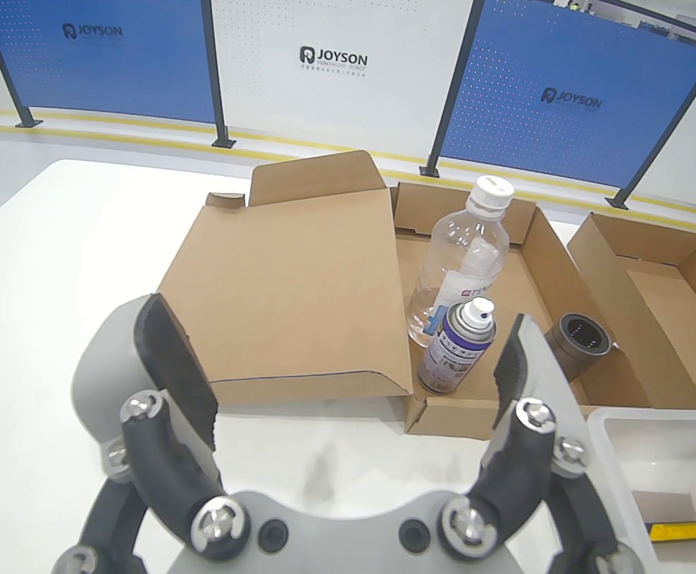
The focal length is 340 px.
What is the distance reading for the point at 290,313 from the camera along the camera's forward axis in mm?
332

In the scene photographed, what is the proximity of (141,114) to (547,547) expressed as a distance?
9.575 ft

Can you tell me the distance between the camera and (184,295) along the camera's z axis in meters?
0.364

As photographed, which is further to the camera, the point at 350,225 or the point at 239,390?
the point at 350,225

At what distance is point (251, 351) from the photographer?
30.6 cm

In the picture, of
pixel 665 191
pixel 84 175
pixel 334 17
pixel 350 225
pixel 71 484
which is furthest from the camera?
pixel 665 191

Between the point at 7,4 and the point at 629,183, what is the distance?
4208mm

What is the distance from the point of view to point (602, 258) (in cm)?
44.6

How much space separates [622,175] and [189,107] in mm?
3023

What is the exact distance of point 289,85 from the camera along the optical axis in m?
2.096

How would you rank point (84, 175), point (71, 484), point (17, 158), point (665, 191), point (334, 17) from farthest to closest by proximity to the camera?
point (665, 191)
point (17, 158)
point (334, 17)
point (84, 175)
point (71, 484)

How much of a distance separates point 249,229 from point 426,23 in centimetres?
202.5

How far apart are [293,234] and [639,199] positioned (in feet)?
10.002

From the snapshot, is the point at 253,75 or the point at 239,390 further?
the point at 253,75

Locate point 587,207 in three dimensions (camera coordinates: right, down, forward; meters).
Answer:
(1.634, -0.545, 2.278)

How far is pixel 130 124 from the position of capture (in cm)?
232.0

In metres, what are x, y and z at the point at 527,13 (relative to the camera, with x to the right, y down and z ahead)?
(0.958, -1.468, 1.759)

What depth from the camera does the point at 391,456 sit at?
0.286 m

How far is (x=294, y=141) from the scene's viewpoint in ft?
7.707

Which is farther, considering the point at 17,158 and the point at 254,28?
the point at 17,158

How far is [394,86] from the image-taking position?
6.761 feet

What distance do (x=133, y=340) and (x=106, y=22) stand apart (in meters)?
2.756

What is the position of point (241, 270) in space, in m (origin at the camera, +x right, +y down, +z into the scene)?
(-0.122, -0.018, 0.387)
